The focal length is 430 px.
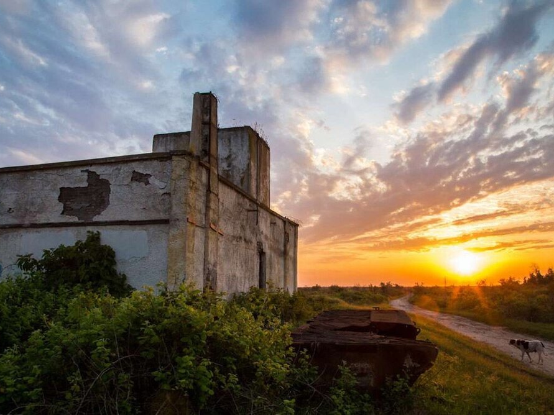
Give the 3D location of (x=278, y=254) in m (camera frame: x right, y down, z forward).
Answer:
(0.07, 1.79, 16.47)

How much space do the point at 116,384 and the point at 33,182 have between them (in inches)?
299

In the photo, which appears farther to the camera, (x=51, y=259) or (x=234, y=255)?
(x=234, y=255)

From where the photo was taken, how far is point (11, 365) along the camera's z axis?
418 centimetres

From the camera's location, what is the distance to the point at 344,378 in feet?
17.4

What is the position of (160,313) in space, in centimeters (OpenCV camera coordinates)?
(-121, 110, 448)

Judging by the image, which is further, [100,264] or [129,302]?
[100,264]

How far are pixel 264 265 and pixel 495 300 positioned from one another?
64.4ft

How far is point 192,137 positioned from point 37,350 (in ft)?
22.9

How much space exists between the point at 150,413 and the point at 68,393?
736 mm

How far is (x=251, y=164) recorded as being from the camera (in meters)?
16.3

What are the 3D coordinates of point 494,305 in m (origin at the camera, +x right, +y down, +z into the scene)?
(12.88, 5.80, 25.74)

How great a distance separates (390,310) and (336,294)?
29566 millimetres

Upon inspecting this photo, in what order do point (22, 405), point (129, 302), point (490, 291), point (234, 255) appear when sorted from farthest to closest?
point (490, 291) → point (234, 255) → point (129, 302) → point (22, 405)

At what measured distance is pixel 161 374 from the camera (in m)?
3.85

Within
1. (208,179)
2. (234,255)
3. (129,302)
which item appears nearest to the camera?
(129,302)

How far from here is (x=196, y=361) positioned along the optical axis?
423cm

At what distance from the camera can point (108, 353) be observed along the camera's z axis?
4.00 meters

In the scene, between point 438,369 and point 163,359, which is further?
point 438,369

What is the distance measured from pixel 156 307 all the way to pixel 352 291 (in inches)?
1637

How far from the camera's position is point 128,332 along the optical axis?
4.34 m

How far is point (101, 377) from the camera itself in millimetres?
3883

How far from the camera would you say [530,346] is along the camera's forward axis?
1232 centimetres
